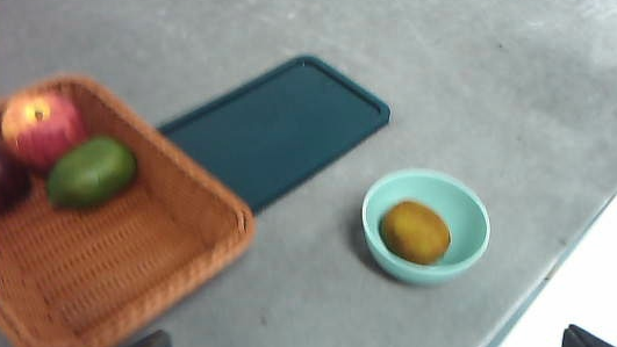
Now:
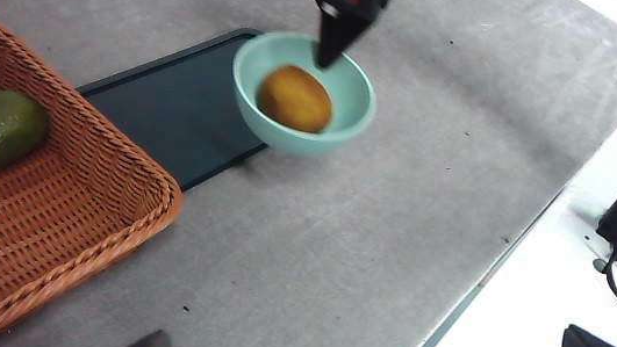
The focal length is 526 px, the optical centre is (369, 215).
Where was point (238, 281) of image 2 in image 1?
[308, 295]
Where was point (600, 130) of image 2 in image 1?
out of view
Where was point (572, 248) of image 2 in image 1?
out of view
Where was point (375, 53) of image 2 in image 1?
[425, 65]
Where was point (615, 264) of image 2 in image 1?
out of view
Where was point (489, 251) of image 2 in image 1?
[546, 253]
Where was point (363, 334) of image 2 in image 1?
[425, 340]
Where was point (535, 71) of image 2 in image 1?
[588, 66]
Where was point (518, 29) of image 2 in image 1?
[569, 24]
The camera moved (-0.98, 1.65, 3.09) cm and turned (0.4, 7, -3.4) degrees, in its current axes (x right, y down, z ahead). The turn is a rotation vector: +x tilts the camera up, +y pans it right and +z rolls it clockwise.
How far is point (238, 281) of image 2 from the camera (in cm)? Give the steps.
Match in image 1: (308, 295)
Lens distortion: small
Corrected for the turn = (308, 295) rotated by (-0.4, -7, 3.4) degrees = (237, 295)
Disparity in y = 295 − 281 = 14 px
Pixels from centre = 295 − 215 = 80 px
Depth = (focal length × move down − pixels from centre × move ahead) ÷ disparity = (526 × 1.65 − 80 × 3.09) ÷ 14 = (867.9 − 247.2) ÷ 14 = 620.7 ÷ 14 = 44.3 cm
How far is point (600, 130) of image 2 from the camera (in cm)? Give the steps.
Match in image 1: out of view, so can't triangulate
Depth by eye ≈ 71.8 cm
